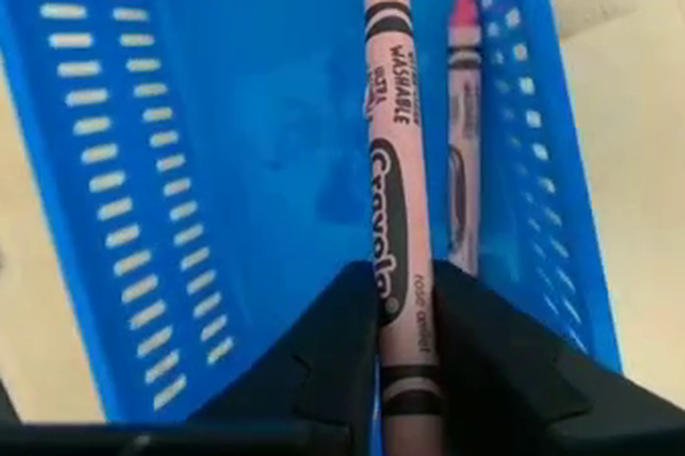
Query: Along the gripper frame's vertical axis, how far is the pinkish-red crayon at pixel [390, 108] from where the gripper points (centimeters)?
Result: 2.8 centimeters up
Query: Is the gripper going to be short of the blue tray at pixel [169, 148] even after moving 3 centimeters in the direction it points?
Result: yep
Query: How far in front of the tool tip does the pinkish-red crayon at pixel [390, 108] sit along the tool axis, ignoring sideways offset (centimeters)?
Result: 0.6 centimeters
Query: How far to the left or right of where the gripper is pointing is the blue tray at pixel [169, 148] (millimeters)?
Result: 60 millimeters to the left
